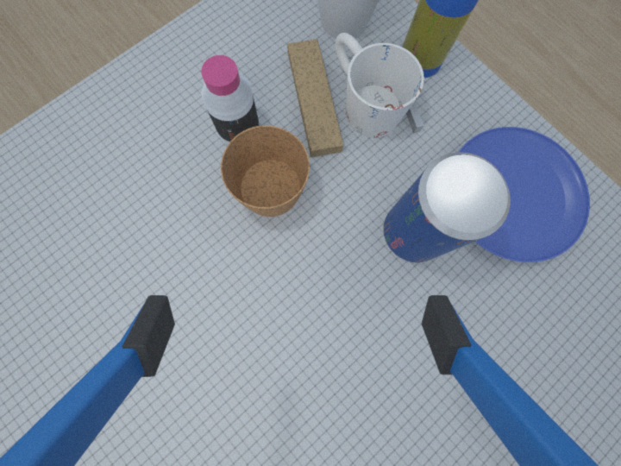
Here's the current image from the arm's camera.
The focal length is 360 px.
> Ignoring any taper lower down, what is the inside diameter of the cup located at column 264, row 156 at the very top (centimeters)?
Approximately 7.7 cm
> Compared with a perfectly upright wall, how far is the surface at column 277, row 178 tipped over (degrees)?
Approximately 90°
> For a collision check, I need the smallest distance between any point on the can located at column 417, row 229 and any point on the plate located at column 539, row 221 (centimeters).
Approximately 0.9 cm
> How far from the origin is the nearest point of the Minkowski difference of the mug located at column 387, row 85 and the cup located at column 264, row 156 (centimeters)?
Approximately 6.8 cm
